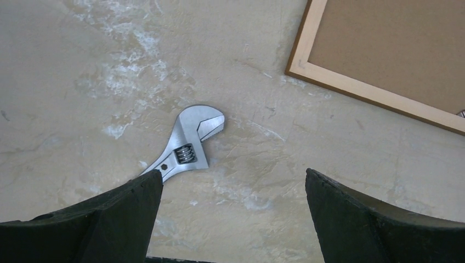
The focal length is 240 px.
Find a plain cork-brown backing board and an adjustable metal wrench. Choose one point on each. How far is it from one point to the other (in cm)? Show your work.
Plain cork-brown backing board: pixel (378, 47), depth ≈ 25.7 cm
Adjustable metal wrench: pixel (199, 123), depth ≈ 24.8 cm
Gap in the image plane ≈ 21.1 cm
Depth gap = 25.7 - 24.8 = 0.9 cm
Straight-line distance = sqrt(gap in the image plane^2 + depth gap^2) = sqrt(21.1^2 + 0.9^2) = 21.1 cm
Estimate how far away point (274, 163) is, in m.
0.27
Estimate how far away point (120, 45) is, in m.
0.25
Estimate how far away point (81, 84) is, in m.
0.25
